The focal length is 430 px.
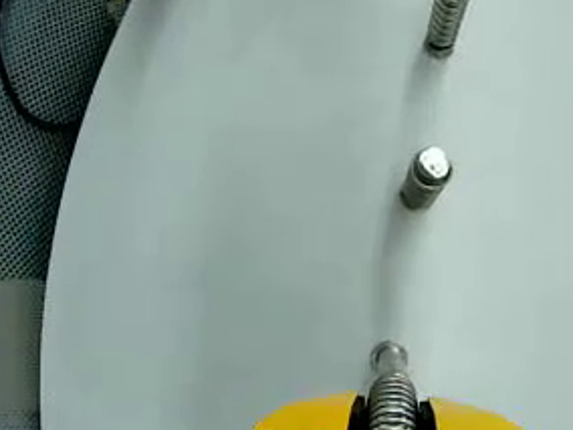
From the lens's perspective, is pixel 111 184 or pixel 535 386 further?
pixel 111 184

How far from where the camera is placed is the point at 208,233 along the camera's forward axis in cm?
21.5

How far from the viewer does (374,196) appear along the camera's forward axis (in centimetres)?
20.1

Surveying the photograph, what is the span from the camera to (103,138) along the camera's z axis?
237 mm

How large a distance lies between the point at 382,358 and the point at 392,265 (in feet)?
0.144

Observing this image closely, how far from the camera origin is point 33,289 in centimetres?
25.1

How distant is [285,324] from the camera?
0.660ft

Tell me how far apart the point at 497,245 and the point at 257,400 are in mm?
140

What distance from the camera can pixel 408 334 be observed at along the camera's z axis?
0.619 ft

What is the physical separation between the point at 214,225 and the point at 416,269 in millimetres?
101

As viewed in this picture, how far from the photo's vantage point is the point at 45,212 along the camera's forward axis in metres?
0.264

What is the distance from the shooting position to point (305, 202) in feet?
0.680

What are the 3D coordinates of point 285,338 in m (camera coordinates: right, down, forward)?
(-0.002, 0.059, 0.200)

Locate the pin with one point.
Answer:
[386,360]

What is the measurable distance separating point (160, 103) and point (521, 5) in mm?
217

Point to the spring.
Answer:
(392, 426)

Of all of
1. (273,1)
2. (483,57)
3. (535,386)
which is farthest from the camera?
(273,1)

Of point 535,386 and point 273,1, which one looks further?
point 273,1

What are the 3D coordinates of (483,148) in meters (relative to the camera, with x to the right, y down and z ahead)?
(0.096, -0.033, 0.193)
